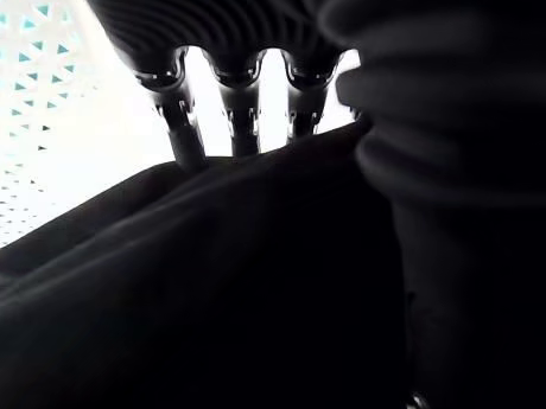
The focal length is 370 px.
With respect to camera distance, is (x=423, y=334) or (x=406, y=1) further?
(x=423, y=334)

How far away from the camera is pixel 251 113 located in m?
0.148

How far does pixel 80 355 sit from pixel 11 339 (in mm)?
17

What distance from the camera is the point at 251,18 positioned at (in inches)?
3.38

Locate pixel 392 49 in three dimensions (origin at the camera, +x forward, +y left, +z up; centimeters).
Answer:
(6.0, -1.8, 2.4)

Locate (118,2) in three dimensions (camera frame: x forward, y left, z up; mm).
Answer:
(84, 31, 41)

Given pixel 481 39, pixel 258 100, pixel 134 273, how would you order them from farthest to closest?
pixel 258 100
pixel 134 273
pixel 481 39

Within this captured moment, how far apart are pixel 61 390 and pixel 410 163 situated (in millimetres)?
96

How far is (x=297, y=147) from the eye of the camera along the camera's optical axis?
131mm

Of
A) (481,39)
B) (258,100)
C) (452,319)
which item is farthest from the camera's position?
(258,100)

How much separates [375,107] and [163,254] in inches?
2.67

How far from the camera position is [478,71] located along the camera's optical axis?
0.170 feet

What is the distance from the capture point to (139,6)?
3.30 inches

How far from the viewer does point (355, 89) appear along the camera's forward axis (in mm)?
69

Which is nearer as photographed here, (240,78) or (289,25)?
(289,25)

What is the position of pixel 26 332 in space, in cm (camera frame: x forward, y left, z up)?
(9.3, 6.2, -3.2)

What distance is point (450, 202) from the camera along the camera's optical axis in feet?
0.202

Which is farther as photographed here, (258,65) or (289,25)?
(258,65)

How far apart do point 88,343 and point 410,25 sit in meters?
0.097

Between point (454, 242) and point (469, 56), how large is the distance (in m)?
0.031

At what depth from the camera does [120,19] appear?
88 millimetres

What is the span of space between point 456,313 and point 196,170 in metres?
0.117

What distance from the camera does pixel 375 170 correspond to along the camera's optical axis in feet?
0.229
